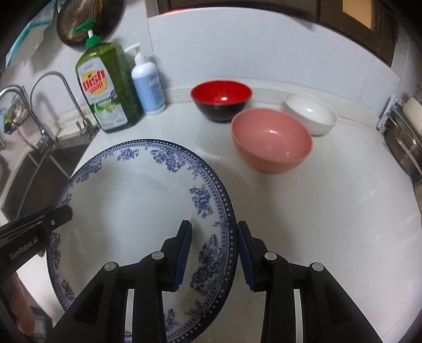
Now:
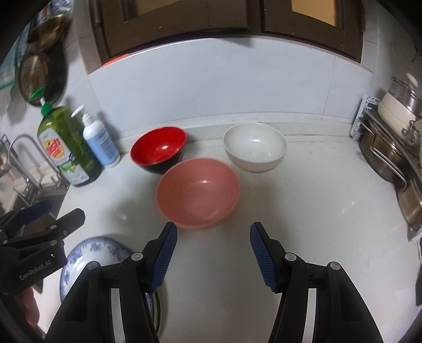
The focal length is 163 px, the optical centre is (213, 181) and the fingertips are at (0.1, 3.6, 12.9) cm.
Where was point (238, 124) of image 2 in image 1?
[291, 92]
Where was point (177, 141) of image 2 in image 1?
[240, 95]
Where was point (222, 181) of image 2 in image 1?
[293, 135]
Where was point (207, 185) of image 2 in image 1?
[275, 136]
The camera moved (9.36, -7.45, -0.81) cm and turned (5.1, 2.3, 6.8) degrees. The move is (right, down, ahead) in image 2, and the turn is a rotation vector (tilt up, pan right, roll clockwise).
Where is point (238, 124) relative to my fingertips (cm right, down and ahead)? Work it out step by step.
Match in image 1: (291, 92)
Lens distortion: too large to triangulate
Depth by eye ~ 33.7 cm
Right of the camera ~ 5.4 cm
Down from the camera ~ -12.3 cm
Offset = (right, down, depth) - fingertips = (5.4, -12.3, 33.7) - (0.1, 3.6, 12.9) = (5.3, -15.9, 20.8) cm
Between the fingers? no
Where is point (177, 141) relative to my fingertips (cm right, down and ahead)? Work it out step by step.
Match in image 1: (240, 95)
Lens distortion: noticeable, but triangulation still works here
Without the rotation = (240, 95) rotated by (-5.1, -2.3, -6.8) degrees = (223, 111)
Shift in x = 223 - 177 = 46 px
Pixels from centre = 223 - 213 = 10 px
Depth = (focal length * move right - pixels from centre * move ahead) / shift = (163 * 9.36 - 10 * (-0.81)) / 46 = (1525.68 - (-8.1)) / 46 = 1533.78 / 46 = 33.3 cm
Right of the camera ~ -7.5 cm
Down from the camera ~ -8.4 cm
Offset = (right, down, depth) - fingertips = (-7.5, -8.4, 33.3) - (0.1, 3.6, 12.9) = (-7.6, -12.0, 20.4) cm
Between the fingers? no
